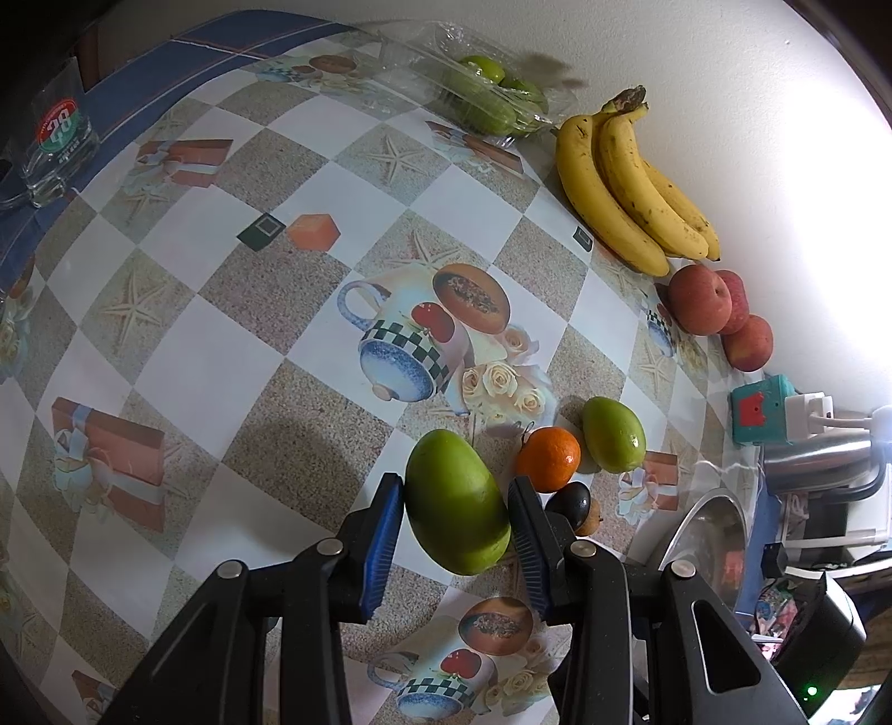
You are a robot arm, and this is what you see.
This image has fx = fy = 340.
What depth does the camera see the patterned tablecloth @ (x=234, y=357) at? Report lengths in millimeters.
149
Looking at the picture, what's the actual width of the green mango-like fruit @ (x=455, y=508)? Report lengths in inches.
1.4
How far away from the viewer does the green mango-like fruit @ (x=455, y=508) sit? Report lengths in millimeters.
110
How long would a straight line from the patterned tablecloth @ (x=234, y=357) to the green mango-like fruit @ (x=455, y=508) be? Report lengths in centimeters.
13.1
